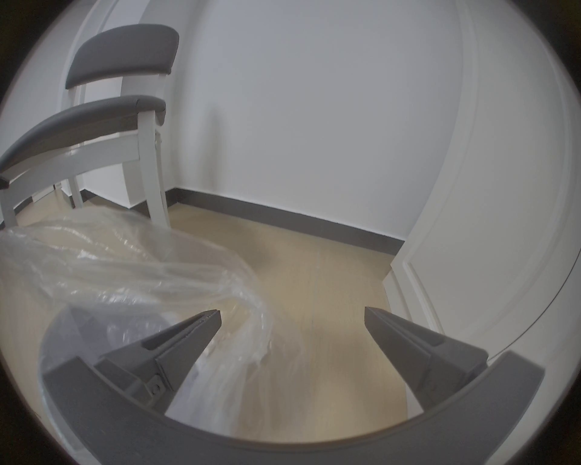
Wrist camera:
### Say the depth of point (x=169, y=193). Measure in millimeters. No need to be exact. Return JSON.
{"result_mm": 680}

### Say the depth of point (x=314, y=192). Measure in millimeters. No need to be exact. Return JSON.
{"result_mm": 623}

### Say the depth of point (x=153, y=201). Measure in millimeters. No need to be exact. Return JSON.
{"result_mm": 203}

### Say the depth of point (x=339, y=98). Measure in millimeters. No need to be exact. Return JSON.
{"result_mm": 424}

